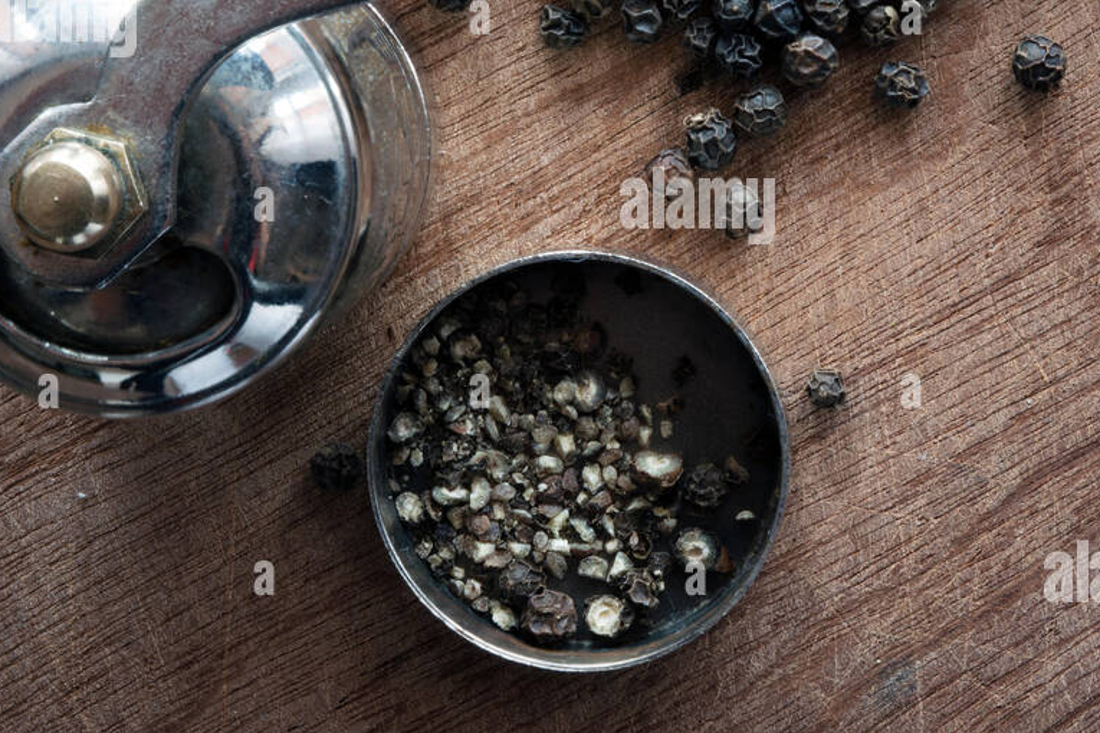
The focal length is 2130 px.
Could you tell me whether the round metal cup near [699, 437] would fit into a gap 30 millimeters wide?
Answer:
nope
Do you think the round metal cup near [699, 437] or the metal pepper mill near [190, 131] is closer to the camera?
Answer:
metal pepper mill
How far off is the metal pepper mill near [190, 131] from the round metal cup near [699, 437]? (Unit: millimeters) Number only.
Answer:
69
